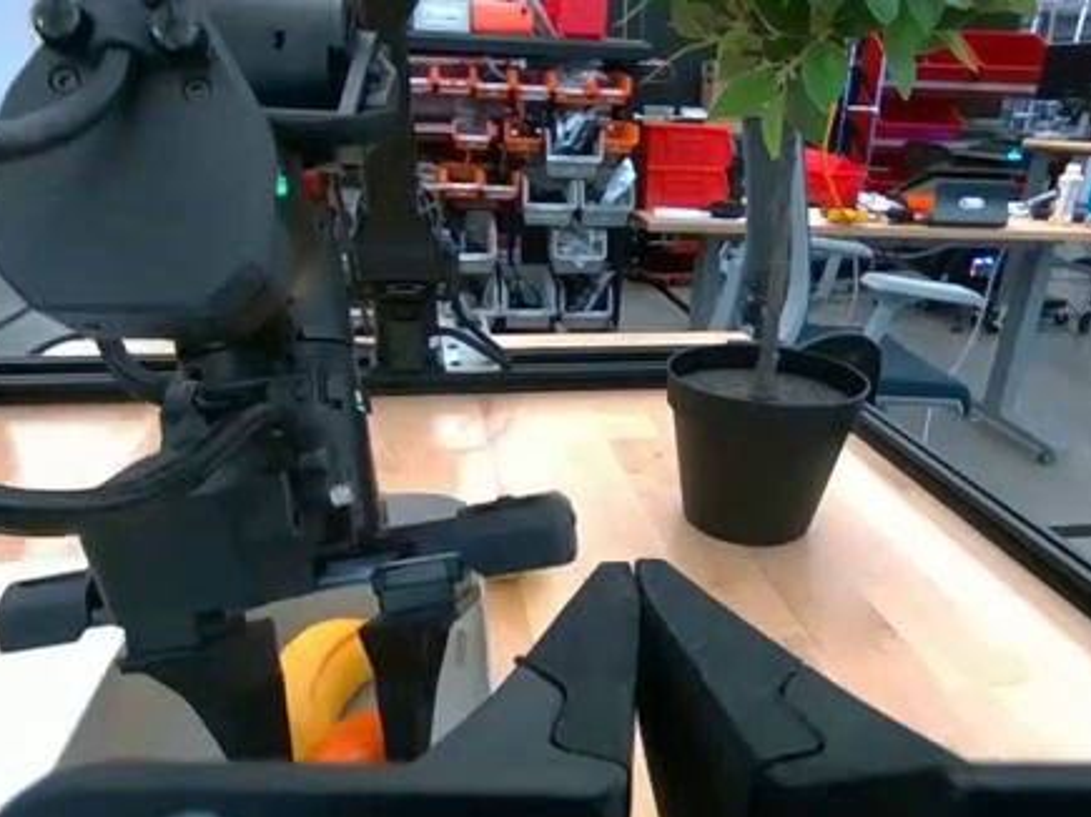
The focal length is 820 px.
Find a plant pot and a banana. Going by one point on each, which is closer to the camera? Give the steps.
Plant pot: at (756, 447), depth ≈ 45.6 cm
Banana: at (327, 667), depth ≈ 32.6 cm
Comparison: 32.6 < 45.6
Closer to the camera: banana
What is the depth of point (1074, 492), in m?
2.669
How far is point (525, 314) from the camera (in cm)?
241.8
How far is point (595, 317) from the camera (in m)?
2.450
